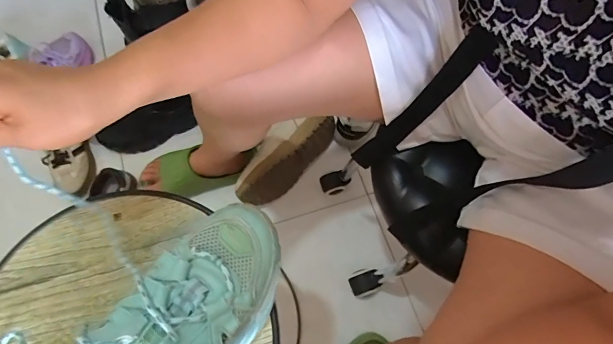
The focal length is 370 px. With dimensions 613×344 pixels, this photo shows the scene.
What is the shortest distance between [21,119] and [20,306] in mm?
203

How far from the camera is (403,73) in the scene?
436 millimetres

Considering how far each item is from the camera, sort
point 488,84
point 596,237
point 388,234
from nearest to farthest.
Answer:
point 596,237
point 488,84
point 388,234

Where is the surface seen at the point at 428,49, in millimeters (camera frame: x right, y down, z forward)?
(137, -140, 429)

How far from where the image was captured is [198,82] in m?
0.320

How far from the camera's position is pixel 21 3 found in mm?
1144

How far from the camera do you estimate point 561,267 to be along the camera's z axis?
0.338 meters

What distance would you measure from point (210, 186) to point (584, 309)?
64.9cm

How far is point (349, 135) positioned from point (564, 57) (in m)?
0.571

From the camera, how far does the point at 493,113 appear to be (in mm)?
397

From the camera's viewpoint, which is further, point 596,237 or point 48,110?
point 596,237

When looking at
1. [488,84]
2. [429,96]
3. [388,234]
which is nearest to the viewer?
[488,84]

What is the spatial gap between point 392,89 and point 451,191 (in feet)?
0.492

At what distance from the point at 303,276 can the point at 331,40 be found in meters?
0.525

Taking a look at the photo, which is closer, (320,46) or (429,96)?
(320,46)

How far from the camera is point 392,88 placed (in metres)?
0.445

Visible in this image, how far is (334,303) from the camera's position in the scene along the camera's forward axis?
76.4cm

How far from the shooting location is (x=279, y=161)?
2.397 ft

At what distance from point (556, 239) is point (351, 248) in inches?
18.75

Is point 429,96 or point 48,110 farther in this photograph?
point 429,96

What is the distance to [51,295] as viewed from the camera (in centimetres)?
34.1

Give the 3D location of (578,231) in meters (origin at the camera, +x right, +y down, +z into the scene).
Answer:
(0.237, 0.051, 0.344)

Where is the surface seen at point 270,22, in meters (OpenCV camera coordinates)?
(-0.034, -0.139, 0.342)
